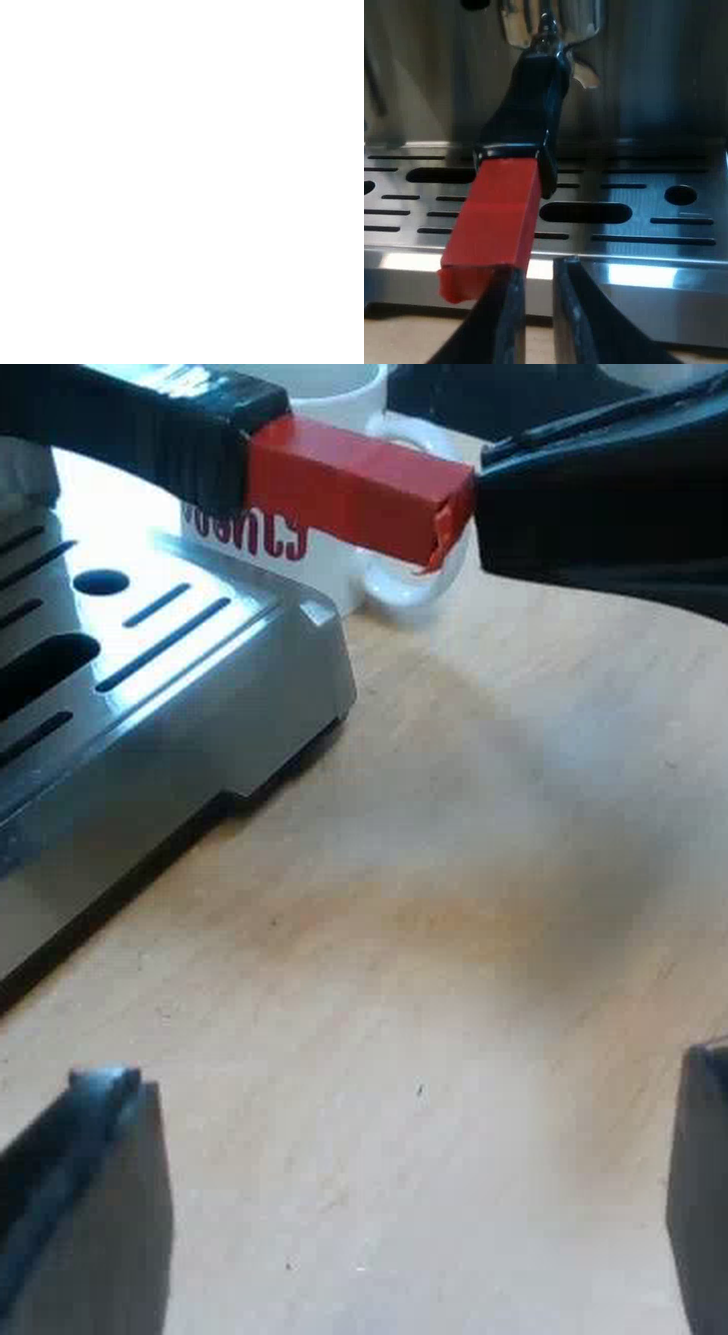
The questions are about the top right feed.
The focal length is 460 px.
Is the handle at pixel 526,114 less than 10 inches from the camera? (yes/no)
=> yes
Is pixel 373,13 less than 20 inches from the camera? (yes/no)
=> yes
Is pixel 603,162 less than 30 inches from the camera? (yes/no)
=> yes
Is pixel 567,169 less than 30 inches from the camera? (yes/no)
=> yes
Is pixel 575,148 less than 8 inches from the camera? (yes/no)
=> no
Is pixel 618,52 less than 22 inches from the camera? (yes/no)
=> yes
